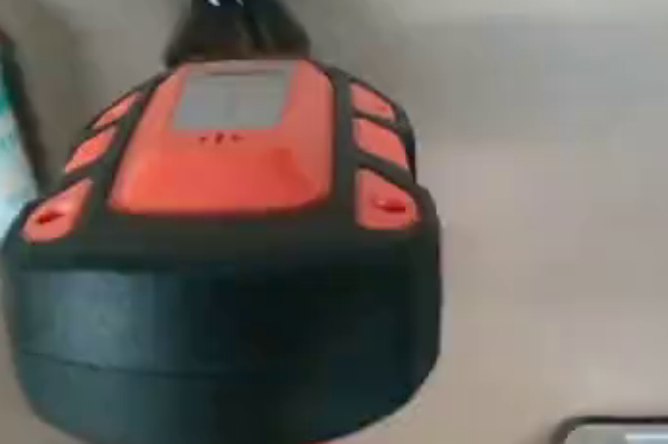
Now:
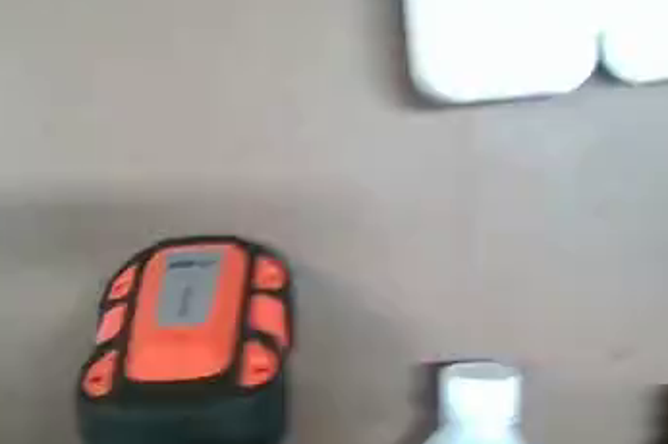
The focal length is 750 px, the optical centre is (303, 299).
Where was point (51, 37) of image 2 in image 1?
out of view
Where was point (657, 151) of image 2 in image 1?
out of view
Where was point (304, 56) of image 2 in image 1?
out of view
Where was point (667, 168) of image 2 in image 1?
out of view
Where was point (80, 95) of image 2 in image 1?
out of view
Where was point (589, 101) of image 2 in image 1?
out of view
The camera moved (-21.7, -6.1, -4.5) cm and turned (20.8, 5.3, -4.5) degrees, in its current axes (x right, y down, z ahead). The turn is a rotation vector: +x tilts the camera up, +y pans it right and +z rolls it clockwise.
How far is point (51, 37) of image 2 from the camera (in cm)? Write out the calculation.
In image 1: out of view, so can't triangulate
Depth by eye ≈ 27.6 cm
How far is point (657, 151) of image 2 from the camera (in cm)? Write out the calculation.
In image 1: out of view, so can't triangulate
Depth by eye ≈ 28.2 cm
